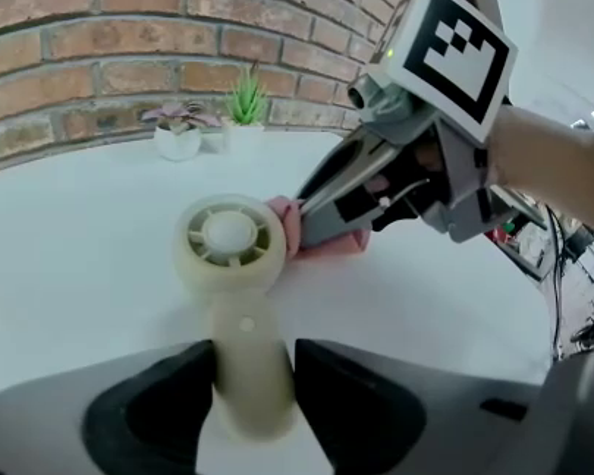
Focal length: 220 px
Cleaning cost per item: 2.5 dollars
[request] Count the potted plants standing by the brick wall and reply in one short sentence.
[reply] There are two potted plants by the wall.
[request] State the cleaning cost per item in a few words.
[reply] 2.5 dollars per item
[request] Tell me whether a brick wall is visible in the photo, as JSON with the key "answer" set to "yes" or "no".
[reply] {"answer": "yes"}
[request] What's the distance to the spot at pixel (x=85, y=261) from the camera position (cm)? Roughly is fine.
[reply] 12
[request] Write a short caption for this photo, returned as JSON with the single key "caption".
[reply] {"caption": "Two grippers at work over a white table, one holding a cream handheld fan and the other a pink cloth"}
